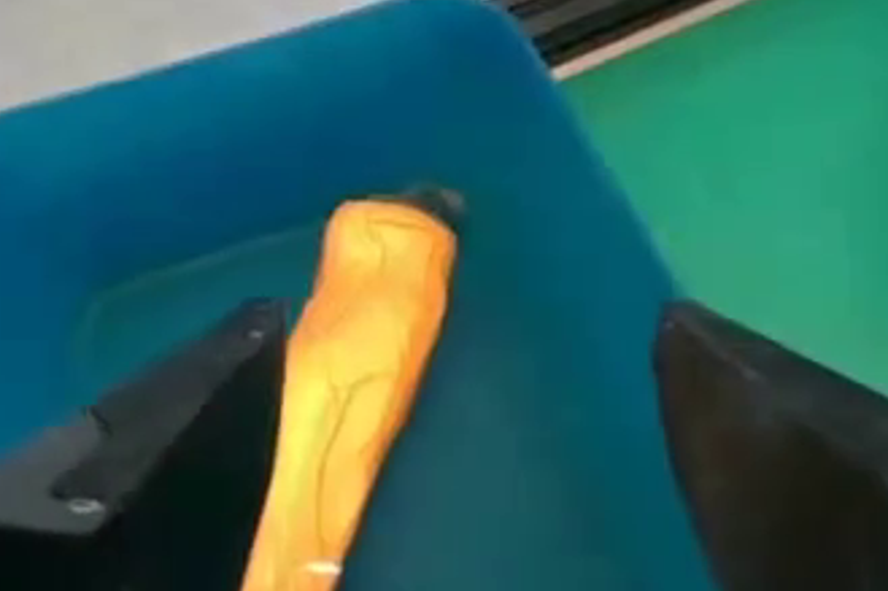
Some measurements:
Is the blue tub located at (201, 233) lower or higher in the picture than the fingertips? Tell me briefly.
The blue tub located at (201, 233) is higher in the picture.
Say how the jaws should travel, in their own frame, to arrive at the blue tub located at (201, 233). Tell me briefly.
Shift 6.4 centimeters left, 3.8 centimeters down and 12.5 centimeters forward.
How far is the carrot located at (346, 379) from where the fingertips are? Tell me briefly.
9.1 centimeters from the fingertips.
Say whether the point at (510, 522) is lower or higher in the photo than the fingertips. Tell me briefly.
In the photo, the point at (510, 522) appears lower than the fingertips.
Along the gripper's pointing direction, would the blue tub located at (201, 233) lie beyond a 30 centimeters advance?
No.
